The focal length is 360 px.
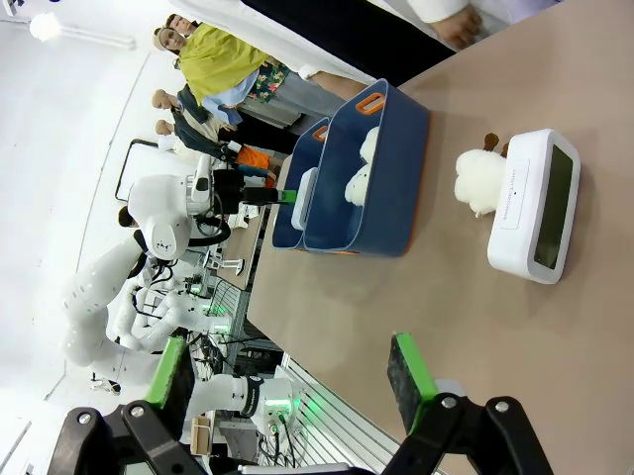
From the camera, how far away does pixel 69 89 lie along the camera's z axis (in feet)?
11.519

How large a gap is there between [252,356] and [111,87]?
3.805m

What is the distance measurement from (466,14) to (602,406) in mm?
637

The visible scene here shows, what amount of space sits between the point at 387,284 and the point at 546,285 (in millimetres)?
275

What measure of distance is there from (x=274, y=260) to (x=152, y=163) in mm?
4239

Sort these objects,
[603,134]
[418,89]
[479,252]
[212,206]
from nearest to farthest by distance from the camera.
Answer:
[603,134] < [479,252] < [418,89] < [212,206]

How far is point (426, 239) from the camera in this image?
497 millimetres

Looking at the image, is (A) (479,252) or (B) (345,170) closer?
(A) (479,252)

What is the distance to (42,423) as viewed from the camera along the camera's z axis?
3135mm

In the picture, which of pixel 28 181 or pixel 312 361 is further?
pixel 28 181

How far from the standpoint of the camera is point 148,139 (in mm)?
4277

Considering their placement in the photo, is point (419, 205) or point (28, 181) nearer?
point (419, 205)

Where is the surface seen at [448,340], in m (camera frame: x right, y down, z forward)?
(0.160, 0.118, 0.410)

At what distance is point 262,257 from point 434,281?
0.841 meters

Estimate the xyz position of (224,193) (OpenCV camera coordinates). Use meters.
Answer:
(-0.184, -0.101, 0.691)

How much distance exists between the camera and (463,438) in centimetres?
9.1

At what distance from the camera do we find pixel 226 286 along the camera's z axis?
2578 millimetres

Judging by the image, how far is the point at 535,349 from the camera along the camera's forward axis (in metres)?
0.299

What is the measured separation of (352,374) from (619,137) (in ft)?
1.692

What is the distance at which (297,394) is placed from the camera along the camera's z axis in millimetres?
1043

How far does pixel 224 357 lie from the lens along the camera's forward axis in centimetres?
210.2

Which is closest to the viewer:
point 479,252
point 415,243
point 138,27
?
point 479,252

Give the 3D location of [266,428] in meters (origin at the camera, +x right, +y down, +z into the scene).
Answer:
(-0.161, 0.585, 1.034)
